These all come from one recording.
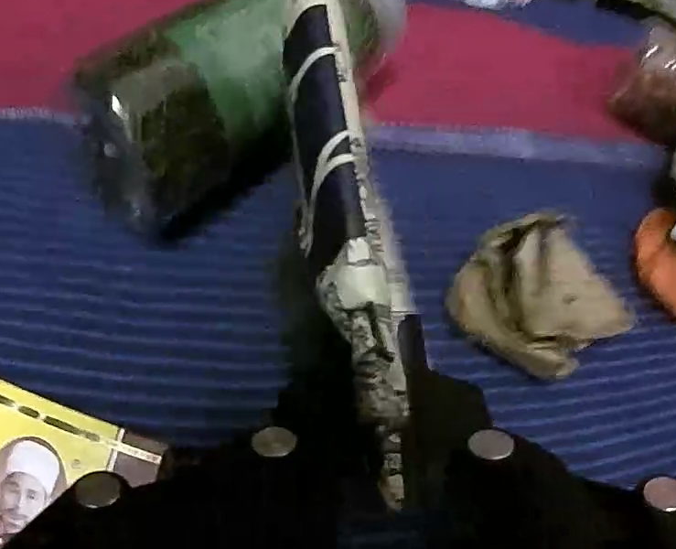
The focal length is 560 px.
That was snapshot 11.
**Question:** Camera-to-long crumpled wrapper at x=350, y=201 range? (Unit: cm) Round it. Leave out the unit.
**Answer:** 10

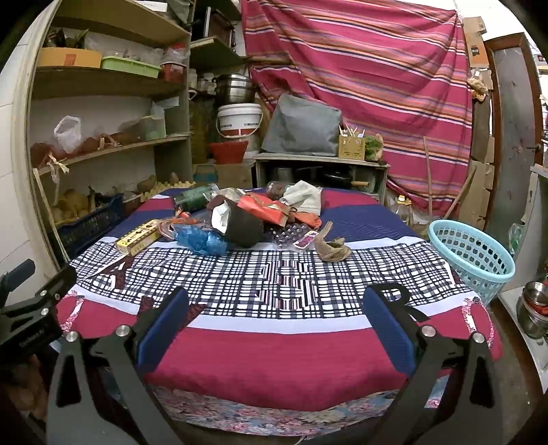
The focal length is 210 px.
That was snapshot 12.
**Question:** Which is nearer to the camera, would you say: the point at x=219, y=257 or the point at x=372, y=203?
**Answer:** point at x=219, y=257

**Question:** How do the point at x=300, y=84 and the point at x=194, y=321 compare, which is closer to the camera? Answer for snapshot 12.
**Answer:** point at x=194, y=321

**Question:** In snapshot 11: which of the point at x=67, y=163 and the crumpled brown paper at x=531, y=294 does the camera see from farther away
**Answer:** point at x=67, y=163

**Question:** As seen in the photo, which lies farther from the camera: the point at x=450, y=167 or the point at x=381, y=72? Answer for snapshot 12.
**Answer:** point at x=450, y=167

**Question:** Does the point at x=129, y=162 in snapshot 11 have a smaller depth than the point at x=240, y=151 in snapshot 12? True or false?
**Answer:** true

